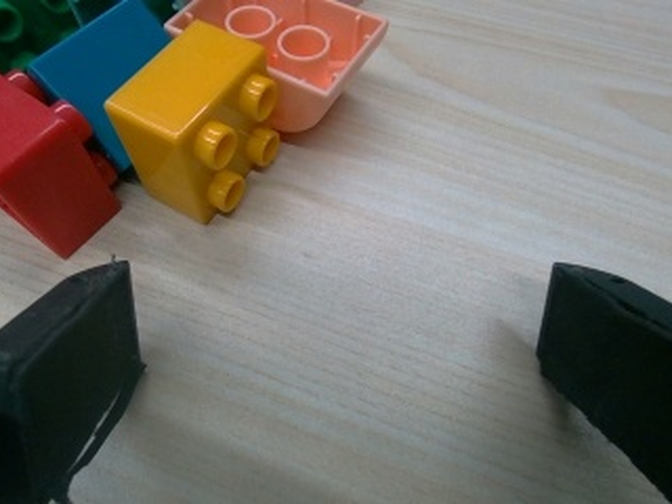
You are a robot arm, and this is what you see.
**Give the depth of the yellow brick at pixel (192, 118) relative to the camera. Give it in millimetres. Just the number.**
89

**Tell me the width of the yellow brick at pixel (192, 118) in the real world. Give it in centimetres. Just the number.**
4.0

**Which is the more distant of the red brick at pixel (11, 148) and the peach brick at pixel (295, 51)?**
peach brick

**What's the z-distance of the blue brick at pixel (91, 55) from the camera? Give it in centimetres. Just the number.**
10.3

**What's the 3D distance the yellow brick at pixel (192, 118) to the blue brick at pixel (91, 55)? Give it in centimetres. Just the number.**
3.5

